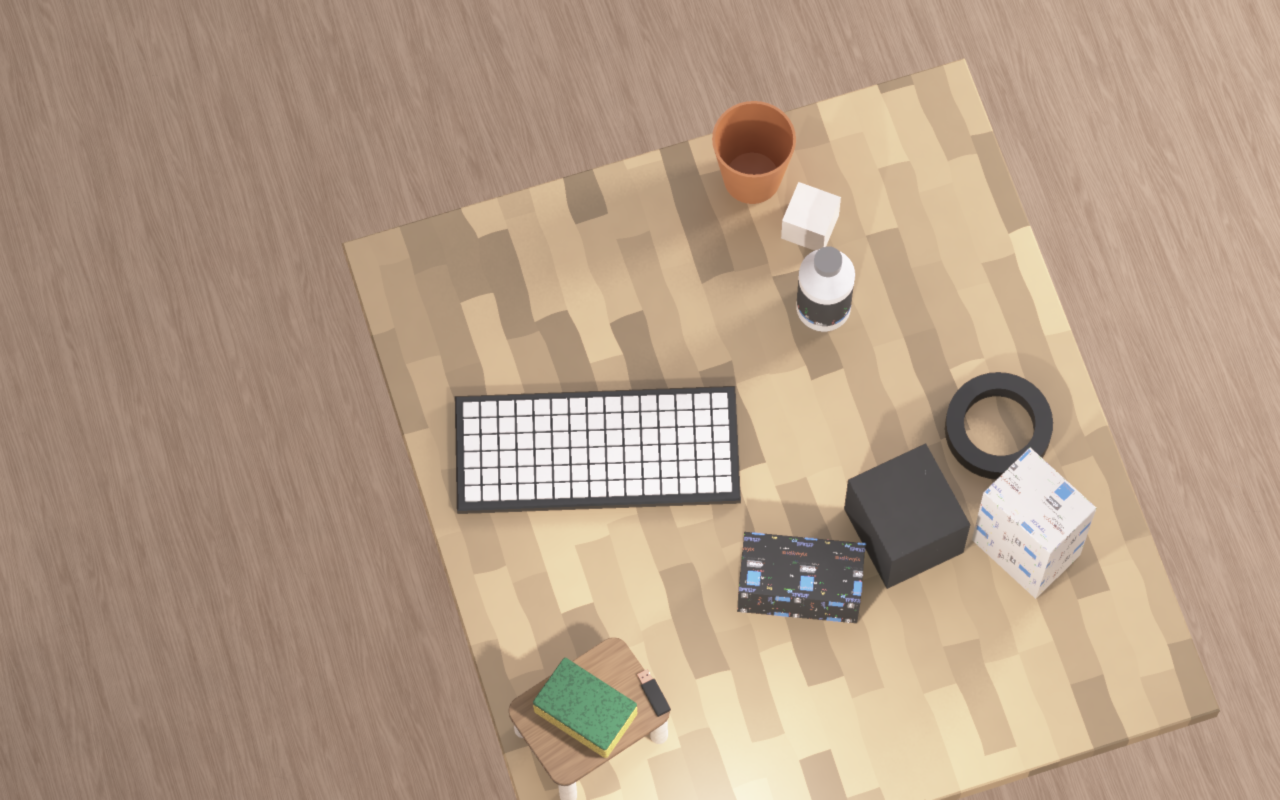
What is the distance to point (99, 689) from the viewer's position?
453.1cm

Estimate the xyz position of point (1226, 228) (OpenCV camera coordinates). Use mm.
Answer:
(792, -232, 4742)

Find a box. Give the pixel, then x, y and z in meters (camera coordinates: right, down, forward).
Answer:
[1033,523], at (0.398, 0.125, 3.555)

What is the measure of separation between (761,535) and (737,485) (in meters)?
0.096

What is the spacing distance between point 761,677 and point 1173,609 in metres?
0.439

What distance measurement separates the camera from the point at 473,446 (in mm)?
3737

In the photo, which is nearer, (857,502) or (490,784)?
(857,502)

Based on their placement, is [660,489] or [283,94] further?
[283,94]

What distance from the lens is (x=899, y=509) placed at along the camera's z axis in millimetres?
3624

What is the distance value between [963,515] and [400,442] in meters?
1.215

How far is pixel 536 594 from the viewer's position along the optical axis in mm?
3697

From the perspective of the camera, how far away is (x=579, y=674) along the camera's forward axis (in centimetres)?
353.9

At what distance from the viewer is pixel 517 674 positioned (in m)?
3.666

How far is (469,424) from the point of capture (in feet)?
12.290

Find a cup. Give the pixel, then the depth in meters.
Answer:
[753,149], 3.862 meters

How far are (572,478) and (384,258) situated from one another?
1.095ft

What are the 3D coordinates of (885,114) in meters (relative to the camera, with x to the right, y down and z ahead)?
(0.272, -0.316, 3.887)

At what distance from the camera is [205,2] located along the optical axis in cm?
487.6

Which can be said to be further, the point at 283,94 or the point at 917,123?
the point at 283,94
